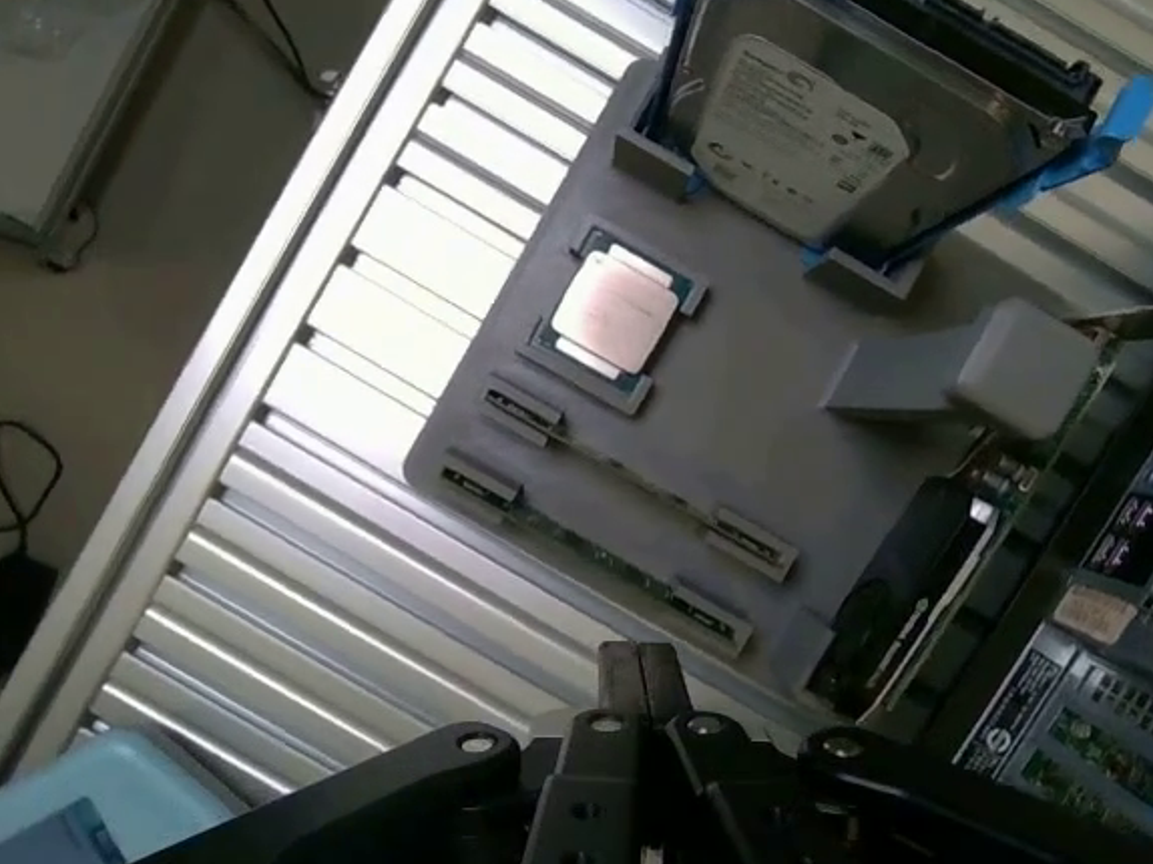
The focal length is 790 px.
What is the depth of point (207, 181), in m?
1.17
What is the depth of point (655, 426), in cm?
33.5
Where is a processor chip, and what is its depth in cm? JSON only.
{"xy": [617, 310], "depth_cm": 32.0}
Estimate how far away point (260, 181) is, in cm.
116.6
